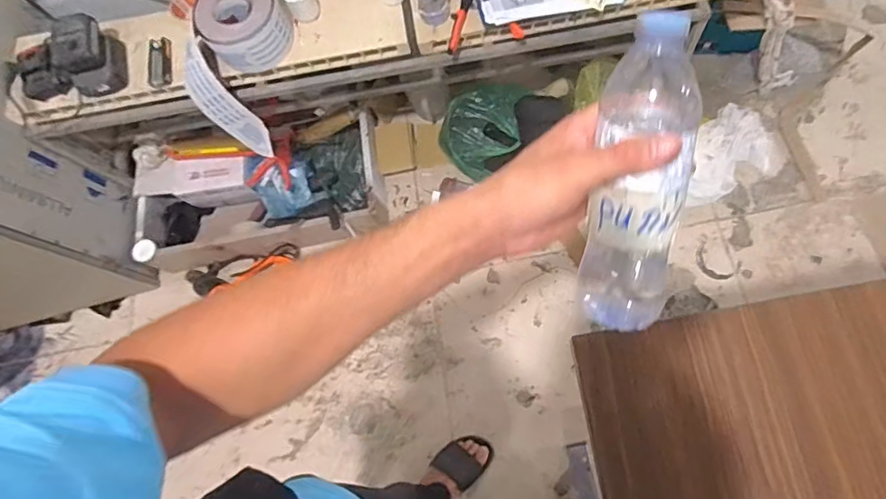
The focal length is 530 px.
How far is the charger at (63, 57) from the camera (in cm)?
107.3
